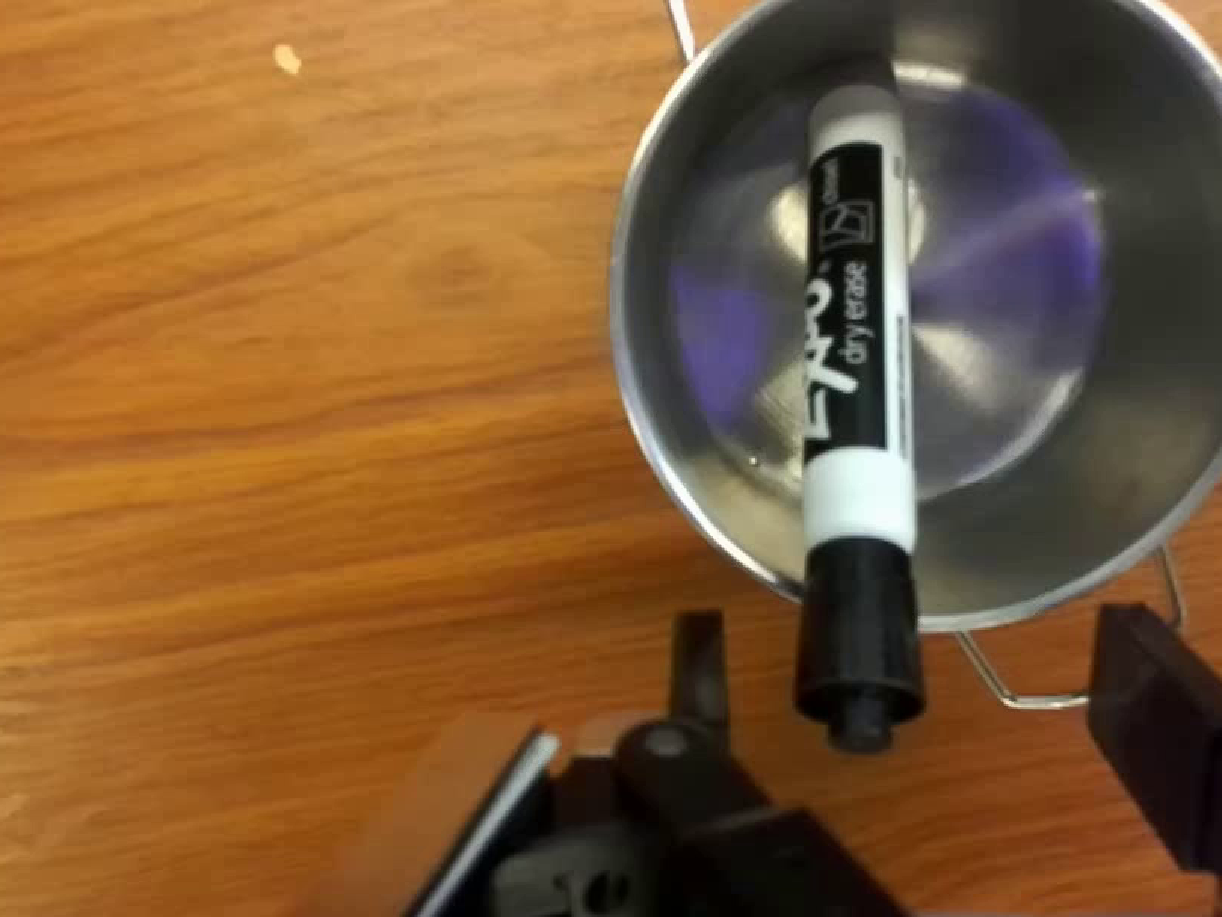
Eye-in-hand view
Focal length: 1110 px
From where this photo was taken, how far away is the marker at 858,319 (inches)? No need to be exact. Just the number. 7
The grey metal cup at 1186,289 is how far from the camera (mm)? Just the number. 176
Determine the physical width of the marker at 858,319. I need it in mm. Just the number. 16
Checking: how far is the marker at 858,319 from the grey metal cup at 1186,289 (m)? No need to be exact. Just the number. 0.05
